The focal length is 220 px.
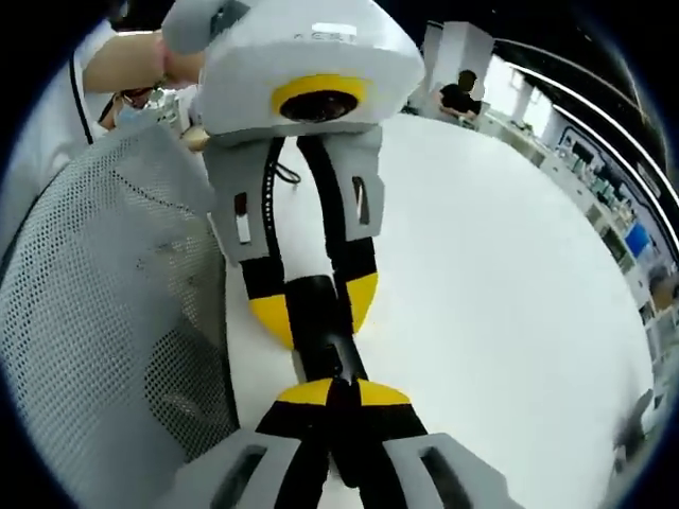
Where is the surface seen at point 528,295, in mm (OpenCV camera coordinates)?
(227, 29, 199)

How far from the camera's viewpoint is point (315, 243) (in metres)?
0.212

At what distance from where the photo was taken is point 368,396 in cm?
8.5

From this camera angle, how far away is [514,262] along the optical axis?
0.752ft

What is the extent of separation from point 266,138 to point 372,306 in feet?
0.464

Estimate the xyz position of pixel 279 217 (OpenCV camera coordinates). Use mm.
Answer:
(-66, -57, 230)

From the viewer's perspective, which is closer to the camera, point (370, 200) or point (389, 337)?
point (370, 200)

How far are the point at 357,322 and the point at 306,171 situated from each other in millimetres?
238

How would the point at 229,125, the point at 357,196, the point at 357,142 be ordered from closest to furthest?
the point at 229,125 → the point at 357,142 → the point at 357,196

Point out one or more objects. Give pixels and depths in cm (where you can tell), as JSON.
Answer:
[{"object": "person", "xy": [462, 95]}, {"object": "remote", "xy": [321, 337], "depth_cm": 14.2}]

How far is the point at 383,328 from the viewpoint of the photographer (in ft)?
0.546

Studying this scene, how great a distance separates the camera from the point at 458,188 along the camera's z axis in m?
0.322

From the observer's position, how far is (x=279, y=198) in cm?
25.0

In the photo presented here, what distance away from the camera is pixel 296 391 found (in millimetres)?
89

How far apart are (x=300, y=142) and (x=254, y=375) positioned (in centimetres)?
15.0

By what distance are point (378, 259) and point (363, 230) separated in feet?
0.276

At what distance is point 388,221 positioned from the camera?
0.243 m
